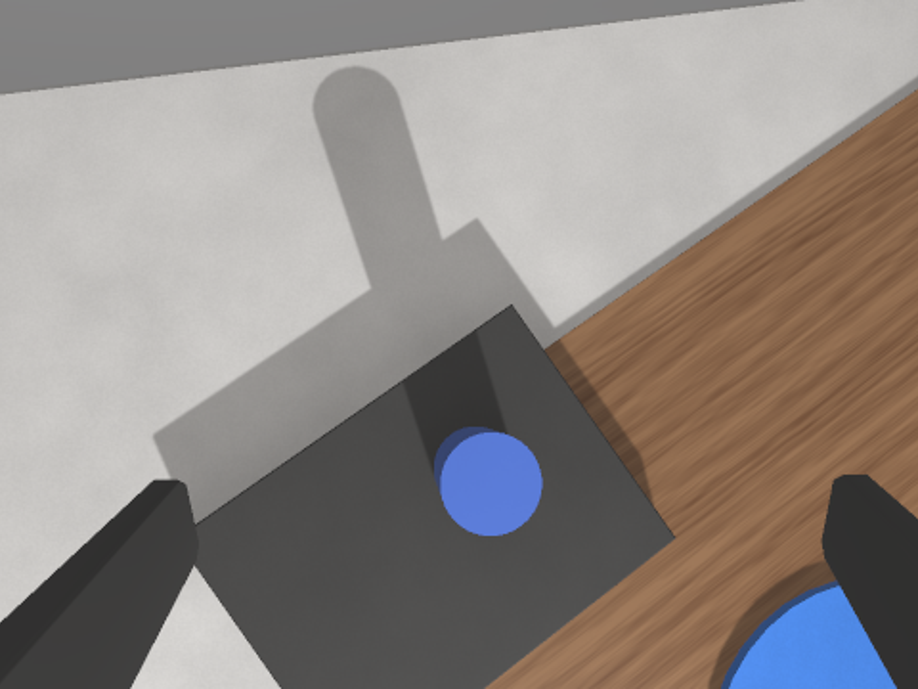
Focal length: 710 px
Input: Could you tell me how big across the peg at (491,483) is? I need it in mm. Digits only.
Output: 22
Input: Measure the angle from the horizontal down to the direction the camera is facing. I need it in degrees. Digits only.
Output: 84
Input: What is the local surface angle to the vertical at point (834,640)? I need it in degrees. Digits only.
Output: 90
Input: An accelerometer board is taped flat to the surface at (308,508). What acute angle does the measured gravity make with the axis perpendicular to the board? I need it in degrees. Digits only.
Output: 0
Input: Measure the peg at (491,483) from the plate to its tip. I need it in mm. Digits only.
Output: 36
